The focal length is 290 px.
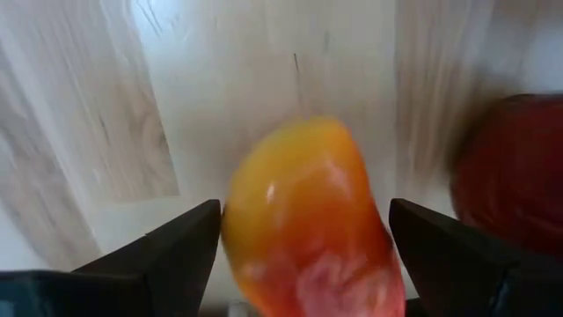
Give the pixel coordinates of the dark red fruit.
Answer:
[515,172]

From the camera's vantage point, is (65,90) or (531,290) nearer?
(531,290)

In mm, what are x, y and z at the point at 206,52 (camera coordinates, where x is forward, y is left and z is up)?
(98, 27, 37)

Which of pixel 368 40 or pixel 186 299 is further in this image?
pixel 368 40

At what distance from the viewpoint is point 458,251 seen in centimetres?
7.2

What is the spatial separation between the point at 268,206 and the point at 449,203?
10.5 centimetres

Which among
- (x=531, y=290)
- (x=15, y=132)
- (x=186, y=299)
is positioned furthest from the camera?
(x=15, y=132)

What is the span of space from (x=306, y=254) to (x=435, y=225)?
0.126 ft

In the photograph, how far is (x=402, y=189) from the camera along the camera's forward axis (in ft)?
0.44

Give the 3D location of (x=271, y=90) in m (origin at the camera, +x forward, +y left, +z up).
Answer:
(0.106, 0.004, 0.026)

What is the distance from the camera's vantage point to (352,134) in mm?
119

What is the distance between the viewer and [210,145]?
0.370ft

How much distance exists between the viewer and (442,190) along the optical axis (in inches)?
5.48

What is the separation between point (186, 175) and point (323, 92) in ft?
0.21

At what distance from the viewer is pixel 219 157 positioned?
0.12m

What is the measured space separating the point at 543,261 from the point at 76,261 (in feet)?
0.54

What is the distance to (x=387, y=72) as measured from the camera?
0.359ft

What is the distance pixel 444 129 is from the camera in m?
0.12
